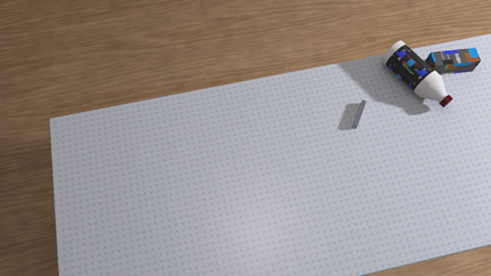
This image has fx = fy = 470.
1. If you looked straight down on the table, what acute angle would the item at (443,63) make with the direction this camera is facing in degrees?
82°
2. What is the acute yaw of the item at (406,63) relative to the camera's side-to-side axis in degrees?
52°
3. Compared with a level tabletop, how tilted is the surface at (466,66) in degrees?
89°
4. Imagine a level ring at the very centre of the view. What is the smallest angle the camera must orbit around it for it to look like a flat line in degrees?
65°
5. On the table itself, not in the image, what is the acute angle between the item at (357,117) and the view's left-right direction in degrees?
67°
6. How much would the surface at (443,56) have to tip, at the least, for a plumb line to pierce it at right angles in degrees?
0°
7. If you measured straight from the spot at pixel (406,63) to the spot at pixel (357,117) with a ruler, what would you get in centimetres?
18 centimetres
